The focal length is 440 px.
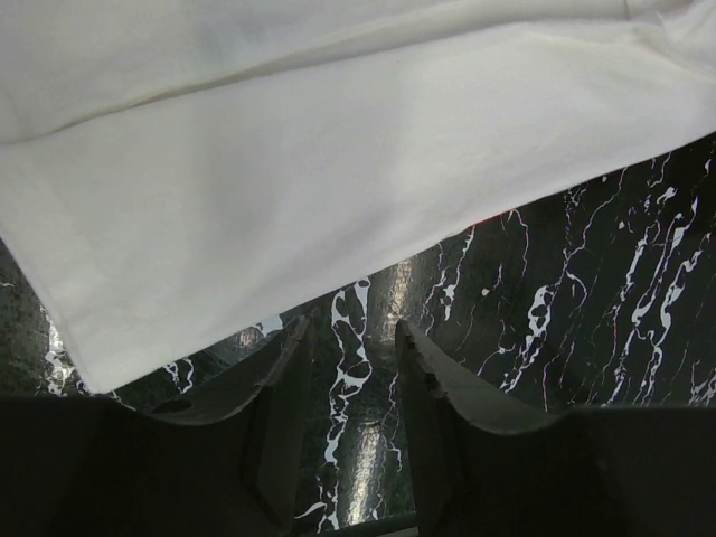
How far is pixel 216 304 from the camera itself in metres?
0.223

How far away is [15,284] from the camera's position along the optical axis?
0.642 feet

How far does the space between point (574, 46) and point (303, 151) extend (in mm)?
184

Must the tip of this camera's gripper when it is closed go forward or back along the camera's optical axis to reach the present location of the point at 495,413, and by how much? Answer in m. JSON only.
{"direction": "back", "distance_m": 0.076}

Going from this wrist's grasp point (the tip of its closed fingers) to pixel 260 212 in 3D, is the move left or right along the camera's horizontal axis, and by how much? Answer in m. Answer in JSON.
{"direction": "left", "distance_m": 0.048}

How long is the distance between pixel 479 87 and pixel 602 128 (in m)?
0.109

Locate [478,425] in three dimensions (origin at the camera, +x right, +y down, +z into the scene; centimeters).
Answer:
(1.7, 2.2, 6.2)

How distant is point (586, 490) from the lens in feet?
0.119

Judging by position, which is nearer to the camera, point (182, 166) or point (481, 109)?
point (182, 166)

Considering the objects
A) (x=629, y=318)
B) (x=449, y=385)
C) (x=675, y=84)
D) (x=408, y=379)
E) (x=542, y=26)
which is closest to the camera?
(x=449, y=385)

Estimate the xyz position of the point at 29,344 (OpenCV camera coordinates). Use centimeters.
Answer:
(-15.8, 3.4, 20.6)

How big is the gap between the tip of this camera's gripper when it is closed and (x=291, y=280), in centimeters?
9.7

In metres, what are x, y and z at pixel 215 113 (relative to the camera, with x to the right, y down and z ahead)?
(-0.065, -0.071, 0.194)

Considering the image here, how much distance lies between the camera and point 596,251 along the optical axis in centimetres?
34.6

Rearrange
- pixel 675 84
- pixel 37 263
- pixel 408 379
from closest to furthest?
pixel 408 379, pixel 37 263, pixel 675 84

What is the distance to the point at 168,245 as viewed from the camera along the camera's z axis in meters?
0.203

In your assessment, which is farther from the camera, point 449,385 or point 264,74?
point 264,74

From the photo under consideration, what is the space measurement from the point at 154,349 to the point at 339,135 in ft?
0.473

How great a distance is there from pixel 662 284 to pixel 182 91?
1.389 ft

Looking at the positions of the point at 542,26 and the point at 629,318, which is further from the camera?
the point at 629,318

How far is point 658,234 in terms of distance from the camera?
37.1 cm

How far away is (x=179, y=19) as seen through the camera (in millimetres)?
184

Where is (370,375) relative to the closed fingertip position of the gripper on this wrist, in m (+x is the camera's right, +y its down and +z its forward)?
(0.009, 0.050, 0.145)

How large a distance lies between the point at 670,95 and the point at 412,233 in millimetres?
218

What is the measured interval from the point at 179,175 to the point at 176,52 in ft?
0.170

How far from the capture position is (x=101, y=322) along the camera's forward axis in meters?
0.203

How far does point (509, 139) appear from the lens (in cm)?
27.2
